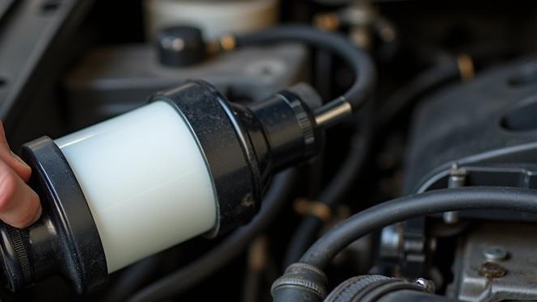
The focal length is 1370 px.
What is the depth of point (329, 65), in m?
1.012
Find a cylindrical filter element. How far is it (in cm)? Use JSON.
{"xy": [148, 182], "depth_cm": 68.8}
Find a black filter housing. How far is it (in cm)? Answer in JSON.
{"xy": [222, 153], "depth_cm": 69.8}
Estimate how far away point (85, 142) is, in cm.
69.7
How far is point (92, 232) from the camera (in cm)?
67.2
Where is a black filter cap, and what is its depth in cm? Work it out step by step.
Location: (49, 233)
Edge pixels: (41, 279), (56, 144)
Size in the image = √((56 - 41)² + (279 - 144)²) = 136 px
Physical size ≈ 6.7 cm
Depth = focal length · physical size / size in the image = 1370 · 6.7 / 136 = 67.5 cm
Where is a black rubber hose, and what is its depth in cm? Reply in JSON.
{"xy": [191, 271], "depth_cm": 80.3}
